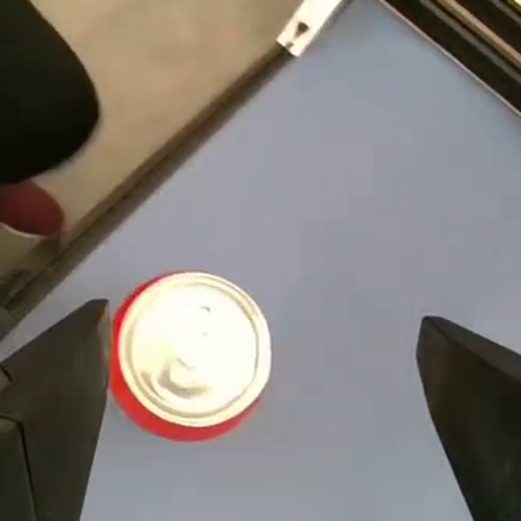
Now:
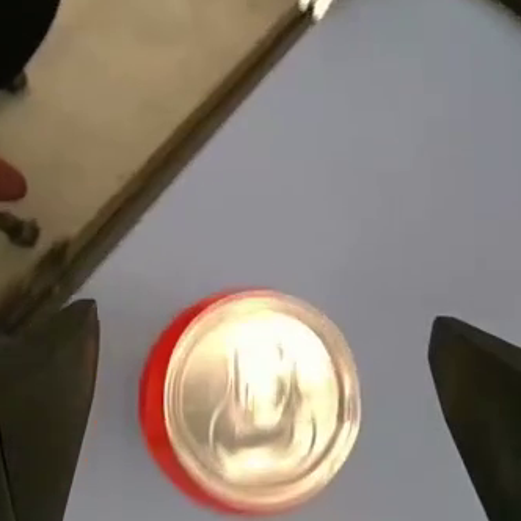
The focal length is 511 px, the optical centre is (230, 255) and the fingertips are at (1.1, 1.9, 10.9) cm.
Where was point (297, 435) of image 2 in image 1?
[222, 377]
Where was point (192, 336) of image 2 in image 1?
[143, 303]
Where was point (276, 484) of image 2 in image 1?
[208, 411]
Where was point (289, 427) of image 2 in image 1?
[216, 371]
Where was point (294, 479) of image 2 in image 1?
[221, 408]
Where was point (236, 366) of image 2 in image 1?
[173, 327]
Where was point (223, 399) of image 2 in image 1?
[165, 352]
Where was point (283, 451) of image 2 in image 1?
[212, 388]
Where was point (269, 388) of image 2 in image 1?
[200, 344]
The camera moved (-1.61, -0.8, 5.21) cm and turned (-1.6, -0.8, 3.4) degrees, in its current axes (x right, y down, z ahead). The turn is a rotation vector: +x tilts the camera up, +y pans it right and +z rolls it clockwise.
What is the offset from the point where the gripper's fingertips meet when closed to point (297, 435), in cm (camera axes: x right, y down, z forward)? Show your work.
Same point in image 1: (222, 377)
Lens distortion: small
Without the rotation = (222, 377) rotated by (1.6, 0.8, -3.4) degrees = (236, 362)
Shift in y = 362 − 435 = -73 px
Pixels from centre = 362 − 255 = 107 px
Depth = (focal length × move down − pixels from centre × move ahead) / shift = (511 × (-0.8) − 107 × 5.21) / (-73) = (-408.8 − 557.47) / (-73) = -966.27 / (-73) = 13.2 cm
Right of the camera = (x − centre x) × depth / focal length = (297 − 230) × 13.2 / 511 = 1.7 cm
Down from the camera = (y − centre y) × depth / focal length = (435 − 255) × 13.2 / 511 = 4.6 cm
From the fingertips = (right, down, depth) − fingertips = (1.7, 4.6, 13.2) − (1.1, 1.9, 10.9) = (0.6, 2.7, 2.3) cm
Between the fingers? no
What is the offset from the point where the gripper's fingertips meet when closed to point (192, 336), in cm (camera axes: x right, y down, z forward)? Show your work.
Same point in image 1: (143, 303)
Lens distortion: small
Without the rotation = (143, 303) rotated by (1.6, 0.8, -3.4) degrees = (153, 293)
Shift in y = 293 − 336 = -43 px
Pixels from centre = 293 − 255 = 38 px
Depth = (focal length × move down − pixels from centre × move ahead) / shift = (511 × (-0.8) − 38 × 5.21) / (-43) = (-408.8 − 197.98) / (-43) = -606.78 / (-43) = 14.1 cm
Right of the camera = (x − centre x) × depth / focal length = (192 − 230) × 14.1 / 511 = -1.0 cm
Down from the camera = (y − centre y) × depth / focal length = (336 − 255) × 14.1 / 511 = 2.2 cm
From the fingertips = (right, down, depth) − fingertips = (-1.0, 2.2, 14.1) − (1.1, 1.9, 10.9) = (-2.1, 0.3, 3.2) cm
Between the fingers? no
